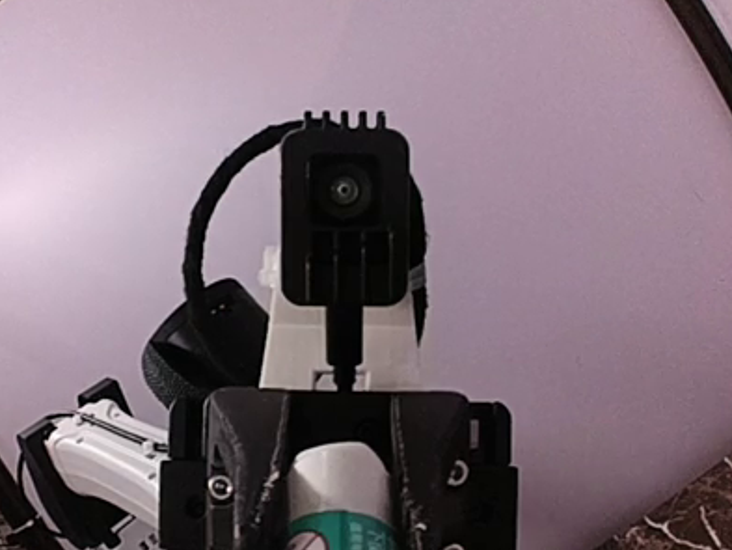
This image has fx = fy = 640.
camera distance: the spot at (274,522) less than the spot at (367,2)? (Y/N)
Y
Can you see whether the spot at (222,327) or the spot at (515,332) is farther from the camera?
spot at (515,332)
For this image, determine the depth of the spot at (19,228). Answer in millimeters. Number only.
662
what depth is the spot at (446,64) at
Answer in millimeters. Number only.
666
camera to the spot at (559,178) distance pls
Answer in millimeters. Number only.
675
